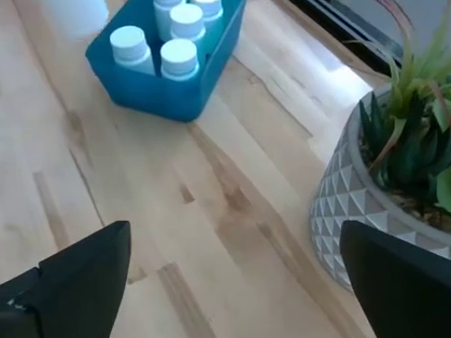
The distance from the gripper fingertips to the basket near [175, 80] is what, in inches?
10
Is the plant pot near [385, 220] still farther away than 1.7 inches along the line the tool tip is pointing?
yes
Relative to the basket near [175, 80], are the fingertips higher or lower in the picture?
lower
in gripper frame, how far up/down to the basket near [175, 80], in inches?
up by 1
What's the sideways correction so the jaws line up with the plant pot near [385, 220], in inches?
right by 3
